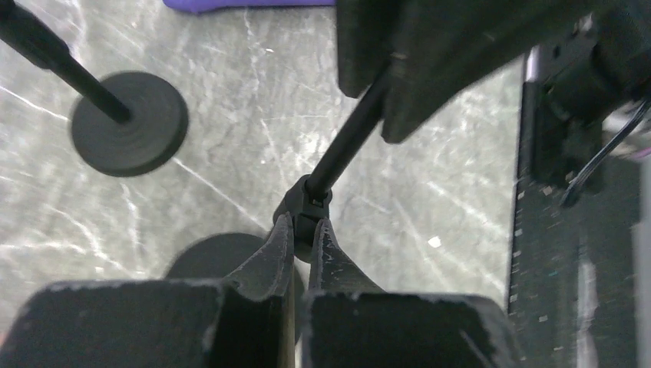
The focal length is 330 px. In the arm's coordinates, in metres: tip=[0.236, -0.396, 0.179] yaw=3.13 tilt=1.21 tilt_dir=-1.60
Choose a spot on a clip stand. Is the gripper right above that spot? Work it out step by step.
Clip stand: at (130, 113)
Going straight down, the gripper lands at: (312, 261)
Gap right in the picture: about -0.177 m
Gap up in the picture: about 0.133 m
Picture right, in the arm's axes = (cos(yaw), sin(yaw)) = (cos(3.13), sin(3.13)) = (-1.000, 0.012)
Picture up, in the arm's axes = (-sin(yaw), cos(yaw)) = (-0.012, -1.000)
Move = gap right * picture right + gap up * picture up = -0.177 * (-1.000, 0.012) + 0.133 * (-0.012, -1.000) = (0.175, -0.135) m
Goal = tip + move = (0.236, -0.396) + (0.175, -0.135) = (0.411, -0.531) m
Length of the move = sqrt(0.175^2 + (-0.135)^2) = 0.221 m
Lined up (within 0.02 m)? 0.221 >= 0.02, so no
